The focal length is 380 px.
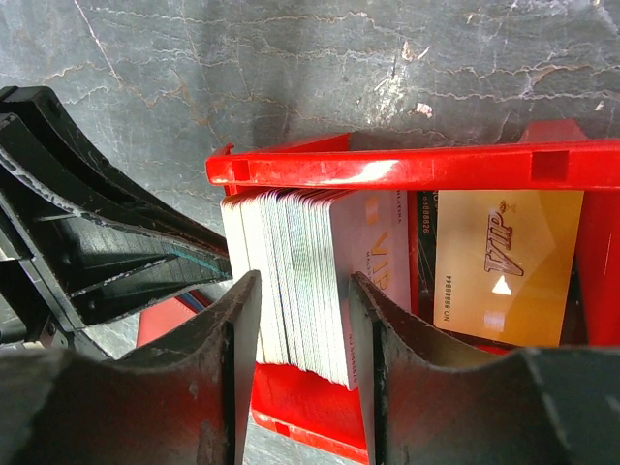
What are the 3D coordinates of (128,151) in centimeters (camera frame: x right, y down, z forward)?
(-13.4, -6.1, 28.2)

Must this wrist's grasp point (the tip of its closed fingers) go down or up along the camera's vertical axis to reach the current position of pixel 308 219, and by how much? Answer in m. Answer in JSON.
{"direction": "up", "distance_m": 0.023}

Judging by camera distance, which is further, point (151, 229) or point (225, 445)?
point (151, 229)

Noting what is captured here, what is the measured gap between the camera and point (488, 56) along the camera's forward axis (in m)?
0.15

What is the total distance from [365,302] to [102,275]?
132 mm

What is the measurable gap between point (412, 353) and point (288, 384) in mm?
122

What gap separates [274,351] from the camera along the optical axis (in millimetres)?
185

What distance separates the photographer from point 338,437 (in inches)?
5.87

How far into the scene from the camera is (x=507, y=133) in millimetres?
154

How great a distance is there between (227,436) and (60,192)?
0.12 m

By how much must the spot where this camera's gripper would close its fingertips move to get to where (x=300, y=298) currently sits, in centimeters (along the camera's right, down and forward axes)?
(-0.1, 1.1, 1.5)

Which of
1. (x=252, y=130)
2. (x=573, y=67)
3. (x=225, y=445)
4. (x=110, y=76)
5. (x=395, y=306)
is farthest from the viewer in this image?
(x=110, y=76)

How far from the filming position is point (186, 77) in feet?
0.76

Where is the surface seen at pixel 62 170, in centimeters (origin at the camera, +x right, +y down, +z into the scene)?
(-9.9, -2.6, 15.1)

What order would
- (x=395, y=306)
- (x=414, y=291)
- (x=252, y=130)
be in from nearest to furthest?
(x=395, y=306) < (x=414, y=291) < (x=252, y=130)

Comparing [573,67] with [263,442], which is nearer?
[573,67]

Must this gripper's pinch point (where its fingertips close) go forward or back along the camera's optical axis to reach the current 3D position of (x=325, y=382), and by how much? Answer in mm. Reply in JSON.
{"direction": "forward", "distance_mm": 24}

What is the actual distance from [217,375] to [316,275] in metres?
0.09

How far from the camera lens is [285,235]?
6.23 inches

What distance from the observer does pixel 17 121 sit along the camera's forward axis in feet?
0.45

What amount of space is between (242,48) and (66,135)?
9.9 centimetres

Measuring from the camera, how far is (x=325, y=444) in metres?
0.16

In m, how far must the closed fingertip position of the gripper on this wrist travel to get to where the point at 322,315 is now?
0.02

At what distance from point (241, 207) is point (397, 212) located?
72 millimetres

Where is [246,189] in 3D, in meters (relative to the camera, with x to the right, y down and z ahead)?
(-0.028, -0.020, 0.171)

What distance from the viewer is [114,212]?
16.4 centimetres
